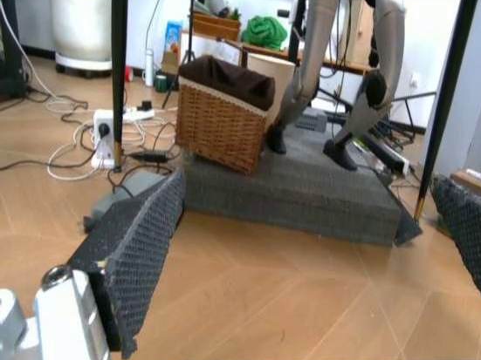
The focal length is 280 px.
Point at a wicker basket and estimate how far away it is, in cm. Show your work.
Position in the image: (220, 126)
Endpoints: (178, 111), (261, 144)
Size in pixels = √((261 − 178)² + (144 − 111)²) = 89 px
Actual size ≈ 29.3 cm
Depth = focal length × actual size / size in pixels = 280 × 29.3 / 89 = 92.2 cm
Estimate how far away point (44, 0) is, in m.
2.349
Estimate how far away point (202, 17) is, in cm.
217.3
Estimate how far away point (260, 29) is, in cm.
222.3
